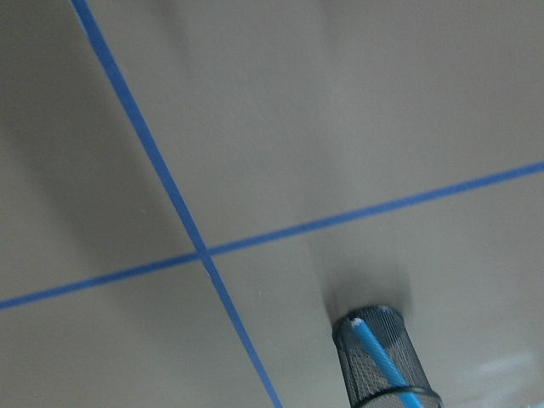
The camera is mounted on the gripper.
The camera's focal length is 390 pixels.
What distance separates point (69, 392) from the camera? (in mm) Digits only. 464
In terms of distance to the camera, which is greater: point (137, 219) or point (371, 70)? point (137, 219)
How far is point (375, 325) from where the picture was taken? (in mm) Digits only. 427
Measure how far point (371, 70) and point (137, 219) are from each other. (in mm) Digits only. 228
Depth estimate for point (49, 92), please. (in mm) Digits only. 279
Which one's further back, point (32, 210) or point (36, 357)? point (36, 357)
